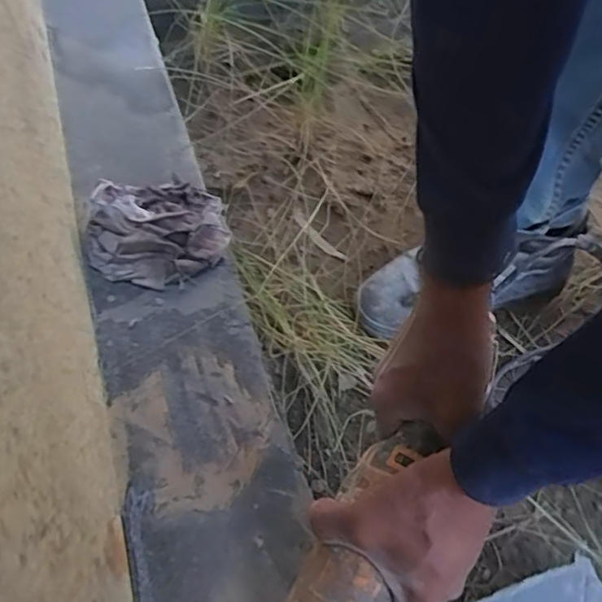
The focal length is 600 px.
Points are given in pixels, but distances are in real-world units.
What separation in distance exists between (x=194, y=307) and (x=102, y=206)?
0.489 feet

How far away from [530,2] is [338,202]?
0.516 meters

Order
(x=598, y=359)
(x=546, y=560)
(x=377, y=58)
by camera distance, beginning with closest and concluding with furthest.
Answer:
(x=598, y=359) → (x=546, y=560) → (x=377, y=58)

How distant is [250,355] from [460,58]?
0.343 meters

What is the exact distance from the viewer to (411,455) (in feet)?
1.298

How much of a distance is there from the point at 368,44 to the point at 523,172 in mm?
723

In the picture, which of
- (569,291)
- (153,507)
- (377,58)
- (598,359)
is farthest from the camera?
(377,58)

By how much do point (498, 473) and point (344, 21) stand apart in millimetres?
855

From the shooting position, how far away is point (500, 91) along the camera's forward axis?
32.4 cm

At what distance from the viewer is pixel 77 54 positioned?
0.826 m

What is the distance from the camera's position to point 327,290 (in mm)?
759

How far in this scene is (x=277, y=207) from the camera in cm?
82.5

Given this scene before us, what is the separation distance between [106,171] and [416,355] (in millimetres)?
491

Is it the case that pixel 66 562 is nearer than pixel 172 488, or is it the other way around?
pixel 66 562

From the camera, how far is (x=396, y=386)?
409 mm

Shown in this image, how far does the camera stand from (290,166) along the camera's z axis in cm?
86.3

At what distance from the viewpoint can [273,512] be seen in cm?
49.6

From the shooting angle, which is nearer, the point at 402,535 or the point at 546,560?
the point at 402,535

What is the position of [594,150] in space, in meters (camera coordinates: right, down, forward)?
(0.276, -0.142, 0.569)

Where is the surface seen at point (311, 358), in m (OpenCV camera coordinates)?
(0.012, 0.062, 0.657)

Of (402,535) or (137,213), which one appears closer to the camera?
(402,535)

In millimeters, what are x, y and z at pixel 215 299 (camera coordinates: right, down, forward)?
(-87, -1, 619)

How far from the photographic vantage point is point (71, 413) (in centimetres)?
43.7
